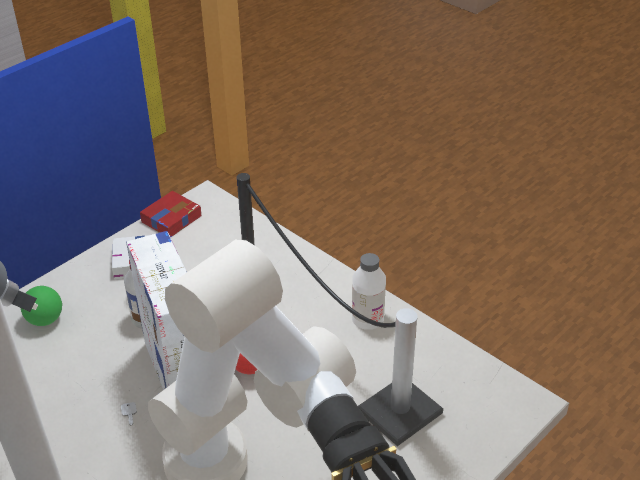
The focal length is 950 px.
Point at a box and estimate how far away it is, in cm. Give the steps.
Location: (171, 213)
Endpoints: (150, 227), (190, 201)
Apparent size = √((190 - 150)² + (227 - 201)²) = 48 px
Real size ≈ 9.0 cm
Distance = focal length · real size / apparent size = 950 · 9.0 / 48 = 178.1 cm
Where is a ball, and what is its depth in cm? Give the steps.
Location: (45, 308)
Endpoints: (35, 324), (49, 287)
Apparent size = √((49 - 35)² + (324 - 287)²) = 40 px
Real size ≈ 6.3 cm
Distance = focal length · real size / apparent size = 950 · 6.3 / 40 = 149.6 cm
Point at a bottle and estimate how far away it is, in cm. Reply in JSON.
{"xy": [368, 291], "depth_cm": 151.1}
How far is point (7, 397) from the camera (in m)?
0.949
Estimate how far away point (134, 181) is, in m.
2.007
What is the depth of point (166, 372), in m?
1.364
